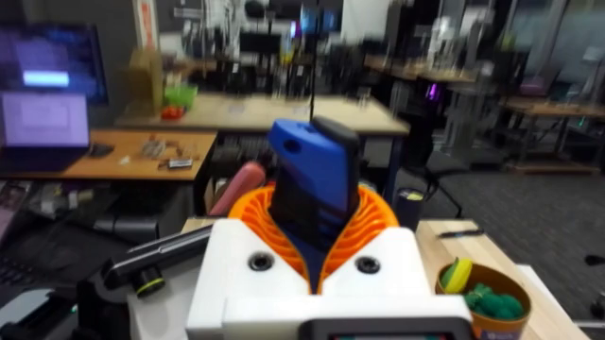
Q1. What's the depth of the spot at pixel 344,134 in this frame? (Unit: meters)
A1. 0.112 m

